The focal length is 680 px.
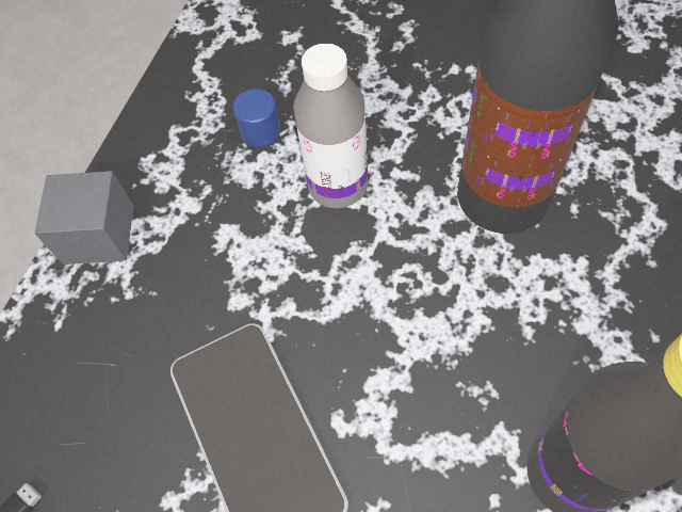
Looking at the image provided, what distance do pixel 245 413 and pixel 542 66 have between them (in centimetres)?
30.0

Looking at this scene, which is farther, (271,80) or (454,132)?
(271,80)

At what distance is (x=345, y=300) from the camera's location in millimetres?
526

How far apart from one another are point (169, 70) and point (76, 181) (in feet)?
0.572

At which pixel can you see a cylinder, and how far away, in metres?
(257, 117), 0.570 metres

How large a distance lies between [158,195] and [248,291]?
12.5 cm

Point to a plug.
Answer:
(21,500)

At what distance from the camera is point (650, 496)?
0.447 meters

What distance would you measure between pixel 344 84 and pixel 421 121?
156mm

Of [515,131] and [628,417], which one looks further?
[515,131]

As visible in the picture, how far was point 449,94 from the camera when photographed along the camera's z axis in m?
0.616

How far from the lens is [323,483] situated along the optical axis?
1.493ft

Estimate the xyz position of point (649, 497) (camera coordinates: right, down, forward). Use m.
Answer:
(0.203, 0.159, 0.447)

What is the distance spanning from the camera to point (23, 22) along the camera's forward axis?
1957 mm

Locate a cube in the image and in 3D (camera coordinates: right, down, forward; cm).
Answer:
(85, 218), at (-19.3, -2.9, 51.3)

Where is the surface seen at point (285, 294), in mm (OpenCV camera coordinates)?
(-44, 30, 531)

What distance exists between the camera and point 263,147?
0.600 metres

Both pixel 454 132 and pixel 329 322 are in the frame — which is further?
pixel 454 132

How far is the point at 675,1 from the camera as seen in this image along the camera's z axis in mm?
653

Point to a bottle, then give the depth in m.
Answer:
(331,128), 0.475 m

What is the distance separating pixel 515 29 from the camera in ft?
1.244
